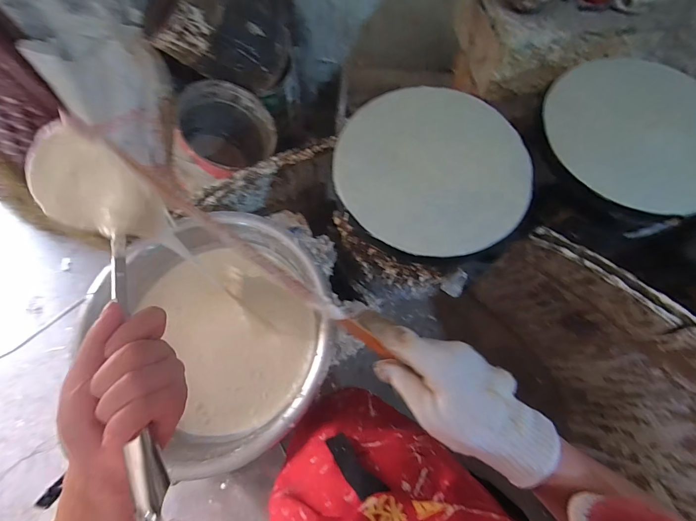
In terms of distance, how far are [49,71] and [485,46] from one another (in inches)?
49.96

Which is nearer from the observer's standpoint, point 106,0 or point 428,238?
point 428,238

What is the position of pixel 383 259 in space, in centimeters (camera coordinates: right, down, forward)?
(7.9, -0.3, 74.7)

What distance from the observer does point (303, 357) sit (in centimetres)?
75.8

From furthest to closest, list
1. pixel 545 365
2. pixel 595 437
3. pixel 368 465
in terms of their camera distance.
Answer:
pixel 545 365
pixel 595 437
pixel 368 465

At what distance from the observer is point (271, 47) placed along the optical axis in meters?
1.065

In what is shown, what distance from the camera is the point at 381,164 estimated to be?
2.194 feet

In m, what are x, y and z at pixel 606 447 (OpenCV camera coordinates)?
(0.821, 0.593, 1.072)

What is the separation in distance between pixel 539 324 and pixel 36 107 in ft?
6.320

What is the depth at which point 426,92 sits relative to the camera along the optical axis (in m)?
0.719

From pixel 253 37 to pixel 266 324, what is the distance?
0.852 metres

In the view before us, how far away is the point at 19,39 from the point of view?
0.986 m

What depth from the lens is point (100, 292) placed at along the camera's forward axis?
2.328 feet

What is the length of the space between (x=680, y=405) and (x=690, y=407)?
0.025 meters

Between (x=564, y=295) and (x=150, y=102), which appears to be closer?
(x=564, y=295)

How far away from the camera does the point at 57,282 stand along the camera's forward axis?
159.0 cm

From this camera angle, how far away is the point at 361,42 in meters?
1.493

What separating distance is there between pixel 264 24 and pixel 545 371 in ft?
5.161

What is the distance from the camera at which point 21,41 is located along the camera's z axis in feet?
3.208

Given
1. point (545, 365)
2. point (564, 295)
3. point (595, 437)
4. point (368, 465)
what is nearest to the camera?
point (368, 465)

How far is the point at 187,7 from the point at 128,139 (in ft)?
1.689

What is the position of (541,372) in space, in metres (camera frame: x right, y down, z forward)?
(0.775, 0.451, 1.352)

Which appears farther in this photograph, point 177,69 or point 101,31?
point 177,69
